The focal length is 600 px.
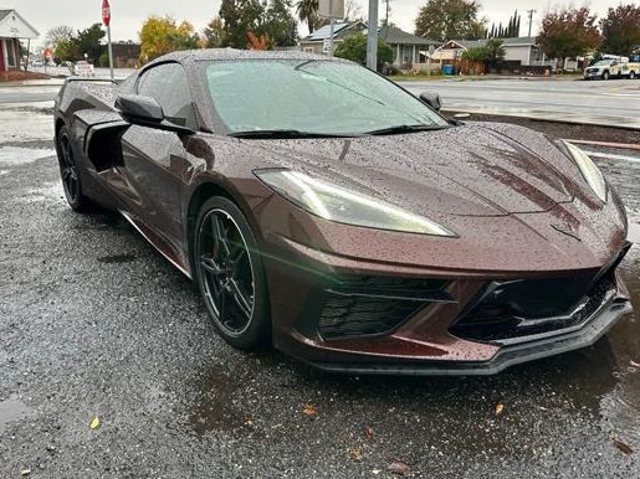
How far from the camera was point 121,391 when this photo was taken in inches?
96.7

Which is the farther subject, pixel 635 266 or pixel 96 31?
pixel 96 31

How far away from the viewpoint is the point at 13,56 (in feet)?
132

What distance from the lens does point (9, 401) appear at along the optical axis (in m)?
2.38

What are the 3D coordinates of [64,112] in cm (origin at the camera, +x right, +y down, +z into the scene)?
(-207, -103, 488)

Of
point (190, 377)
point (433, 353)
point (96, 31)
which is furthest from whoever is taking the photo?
point (96, 31)

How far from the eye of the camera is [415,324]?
217 centimetres

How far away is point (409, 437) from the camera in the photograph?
2170mm

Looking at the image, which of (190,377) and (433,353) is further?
(190,377)

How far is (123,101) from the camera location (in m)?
3.07

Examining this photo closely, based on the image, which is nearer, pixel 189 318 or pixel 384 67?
pixel 189 318

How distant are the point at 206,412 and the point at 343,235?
868 mm

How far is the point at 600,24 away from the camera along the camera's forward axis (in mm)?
63544

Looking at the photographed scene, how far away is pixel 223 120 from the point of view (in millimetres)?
2971

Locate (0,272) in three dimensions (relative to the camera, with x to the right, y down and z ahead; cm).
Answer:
(-196, 20, 373)

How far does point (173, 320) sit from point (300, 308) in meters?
1.07

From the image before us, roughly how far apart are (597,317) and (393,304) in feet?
2.96

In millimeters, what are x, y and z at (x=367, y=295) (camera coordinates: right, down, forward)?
(168, 200, 2156)

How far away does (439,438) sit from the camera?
2166 mm

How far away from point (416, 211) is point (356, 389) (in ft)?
2.52

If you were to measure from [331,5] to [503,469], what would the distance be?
8.15m

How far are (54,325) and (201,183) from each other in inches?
42.3

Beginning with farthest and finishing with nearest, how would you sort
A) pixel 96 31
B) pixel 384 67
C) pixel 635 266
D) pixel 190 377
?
pixel 96 31 > pixel 384 67 > pixel 635 266 > pixel 190 377
